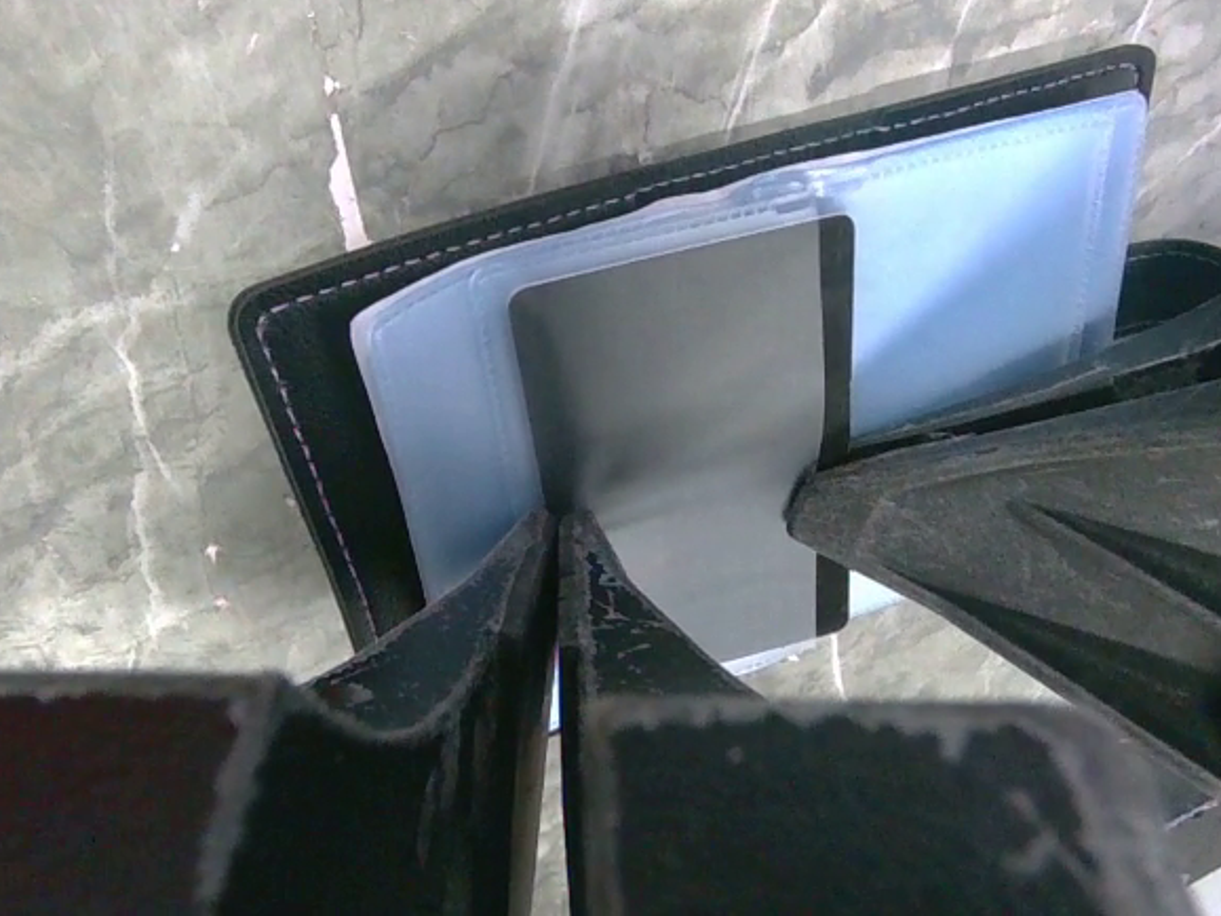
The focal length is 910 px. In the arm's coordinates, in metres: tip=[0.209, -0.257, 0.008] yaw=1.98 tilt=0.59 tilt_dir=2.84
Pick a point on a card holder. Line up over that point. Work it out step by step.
Card holder: at (298, 309)
Spot straight below the gripper: (539, 502)
Gap right in the image ≈ -0.035 m
Gap up in the image ≈ 0.042 m
Image right, in the arm's axes = (cos(yaw), sin(yaw)) = (cos(1.98), sin(1.98)) = (-0.398, 0.917)
Image up, in the arm's axes = (-sin(yaw), cos(yaw)) = (-0.917, -0.398)
Move = gap right × image right + gap up × image up = -0.035 × (-0.398, 0.917) + 0.042 × (-0.917, -0.398) = (-0.025, -0.049) m
New position = tip + move = (0.209, -0.257) + (-0.025, -0.049) = (0.184, -0.306) m
Distance to move = √((-0.025)² + (-0.049)²) = 0.055 m
Lined up before moving (within 0.02 m)? 0.055 ≥ 0.02, so no
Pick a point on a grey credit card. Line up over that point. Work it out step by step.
Grey credit card: at (688, 345)
Spot straight below the gripper: (539, 502)
Gap right in the image ≈ 0.021 m
Gap up in the image ≈ 0.030 m
Image right, in the arm's axes = (cos(yaw), sin(yaw)) = (cos(1.98), sin(1.98)) = (-0.398, 0.917)
Image up, in the arm's axes = (-sin(yaw), cos(yaw)) = (-0.917, -0.398)
Move = gap right × image right + gap up × image up = 0.021 × (-0.398, 0.917) + 0.030 × (-0.917, -0.398) = (-0.036, 0.007) m
New position = tip + move = (0.209, -0.257) + (-0.036, 0.007) = (0.173, -0.250) m
Distance to move = √((-0.036)² + 0.007²) = 0.037 m
Lined up before moving (within 0.02 m)? 0.037 ≥ 0.02, so no
